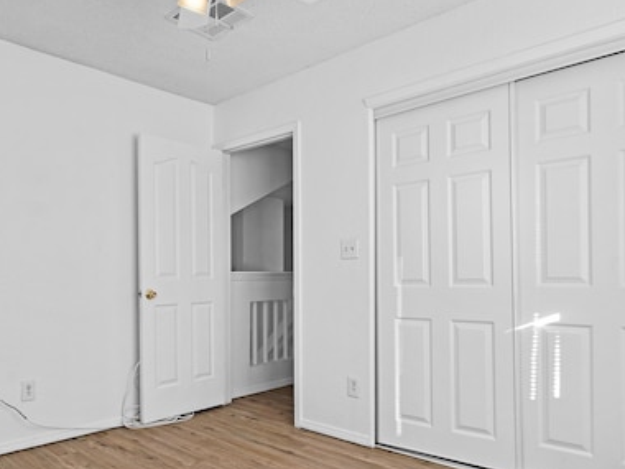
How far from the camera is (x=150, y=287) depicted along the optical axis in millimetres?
3274

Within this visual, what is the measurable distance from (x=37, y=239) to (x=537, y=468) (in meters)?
3.01

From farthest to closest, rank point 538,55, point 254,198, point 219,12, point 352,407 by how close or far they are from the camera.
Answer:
1. point 254,198
2. point 352,407
3. point 538,55
4. point 219,12

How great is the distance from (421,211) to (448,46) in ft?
2.84

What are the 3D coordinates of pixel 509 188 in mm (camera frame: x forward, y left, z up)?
(2630, -952, 215)

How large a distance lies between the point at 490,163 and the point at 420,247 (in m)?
0.56

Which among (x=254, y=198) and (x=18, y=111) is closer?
(x=18, y=111)

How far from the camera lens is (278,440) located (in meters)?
2.96

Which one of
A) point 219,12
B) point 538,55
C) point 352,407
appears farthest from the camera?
point 352,407

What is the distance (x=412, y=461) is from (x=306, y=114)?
7.38ft

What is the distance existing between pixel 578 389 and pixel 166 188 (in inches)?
107

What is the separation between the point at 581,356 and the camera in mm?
2379

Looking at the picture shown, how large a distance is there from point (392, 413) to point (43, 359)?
7.07 ft

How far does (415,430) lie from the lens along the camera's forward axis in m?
2.83

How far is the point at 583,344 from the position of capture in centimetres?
238

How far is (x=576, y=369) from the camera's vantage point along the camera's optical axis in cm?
238

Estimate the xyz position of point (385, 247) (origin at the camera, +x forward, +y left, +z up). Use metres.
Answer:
(3.02, -0.42, -0.09)

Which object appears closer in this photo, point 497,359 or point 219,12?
point 219,12

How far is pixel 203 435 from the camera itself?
3003 mm

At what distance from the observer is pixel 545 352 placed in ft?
8.11

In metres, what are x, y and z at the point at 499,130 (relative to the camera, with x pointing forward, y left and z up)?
(2.68, -0.91, 0.51)

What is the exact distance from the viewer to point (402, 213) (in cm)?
297

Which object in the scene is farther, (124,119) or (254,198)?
(254,198)
